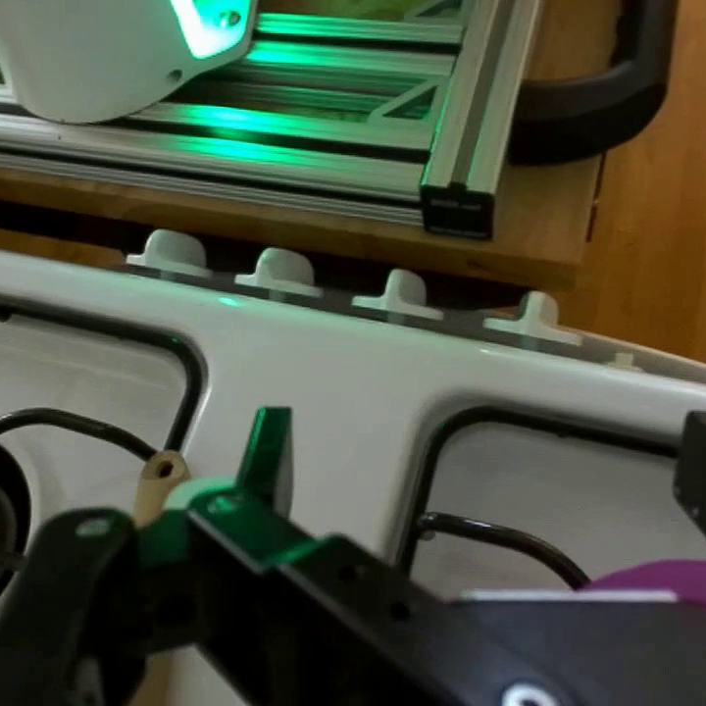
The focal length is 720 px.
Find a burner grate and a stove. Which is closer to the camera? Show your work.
Burner grate: at (498, 536), depth ≈ 25.0 cm
Stove: at (322, 412), depth ≈ 31.0 cm
Comparison: 25.0 < 31.0
Closer to the camera: burner grate
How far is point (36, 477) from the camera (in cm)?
34.3
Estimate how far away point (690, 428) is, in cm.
15.4
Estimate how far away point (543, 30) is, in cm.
42.4
